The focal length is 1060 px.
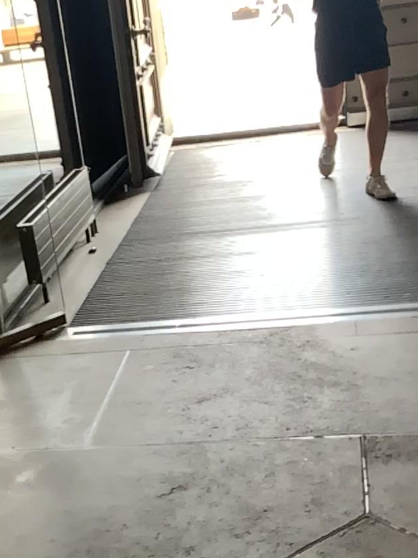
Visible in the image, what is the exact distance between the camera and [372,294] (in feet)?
14.8

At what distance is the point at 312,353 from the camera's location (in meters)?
3.96

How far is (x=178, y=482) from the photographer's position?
3.12m

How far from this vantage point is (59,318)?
463 centimetres

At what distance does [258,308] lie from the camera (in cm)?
450

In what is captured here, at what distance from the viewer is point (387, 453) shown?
3161 millimetres

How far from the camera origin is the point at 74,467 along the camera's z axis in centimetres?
328
